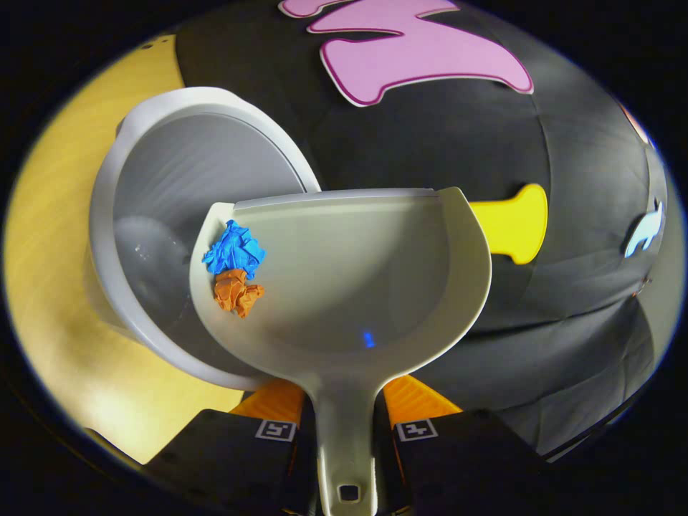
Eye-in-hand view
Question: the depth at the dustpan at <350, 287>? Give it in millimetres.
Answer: 162 millimetres

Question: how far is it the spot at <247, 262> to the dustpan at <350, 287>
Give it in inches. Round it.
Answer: 3 inches

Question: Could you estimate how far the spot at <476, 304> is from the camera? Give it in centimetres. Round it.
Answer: 12 centimetres

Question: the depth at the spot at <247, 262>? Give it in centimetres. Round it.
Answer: 16 centimetres

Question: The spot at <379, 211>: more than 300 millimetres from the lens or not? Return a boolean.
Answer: False

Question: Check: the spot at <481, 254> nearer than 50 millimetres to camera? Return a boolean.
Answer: False

